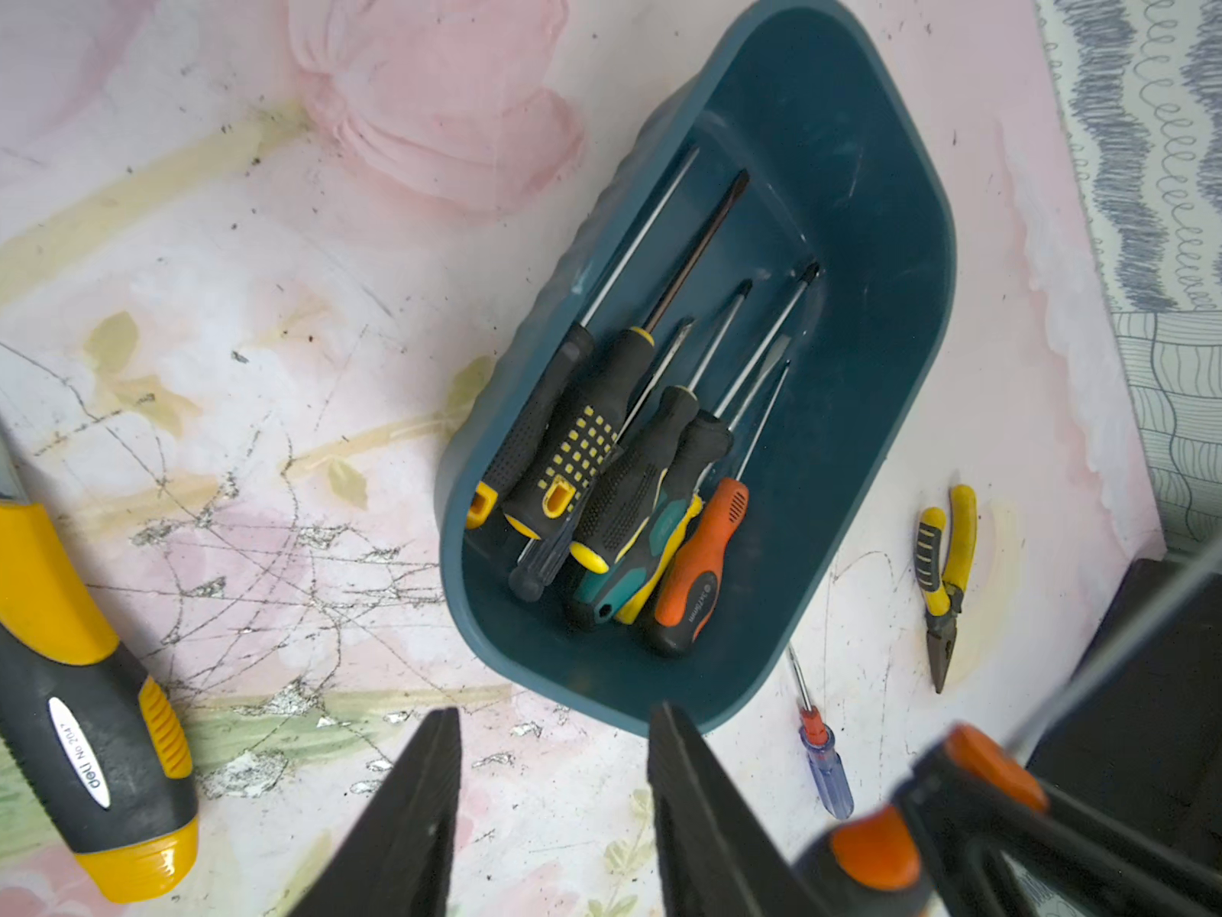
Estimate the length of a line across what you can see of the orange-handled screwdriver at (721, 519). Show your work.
True size ~ 15.6 cm
Edge pixels: (663, 653), (787, 367)
Size in pixels = sqrt((787 - 663)**2 + (653 - 367)**2) = 312 px
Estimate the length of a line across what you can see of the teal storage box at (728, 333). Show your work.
True size ~ 24.3 cm
Edge pixels: (539, 692), (876, 54)
Size in pixels = sqrt((876 - 539)**2 + (692 - 54)**2) = 722 px
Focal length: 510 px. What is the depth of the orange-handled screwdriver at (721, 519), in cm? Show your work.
Distance from the camera = focal length * true size / size in pixels = 510 * 15.6 / 312 = 25.5 cm
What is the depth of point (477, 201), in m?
0.200
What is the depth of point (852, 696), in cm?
37.3
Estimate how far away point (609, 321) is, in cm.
23.1
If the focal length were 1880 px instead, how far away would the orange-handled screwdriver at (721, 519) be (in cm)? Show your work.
Distance from the camera = focal length * true size / size in pixels = 1880 * 15.6 / 312 = 94.0 cm
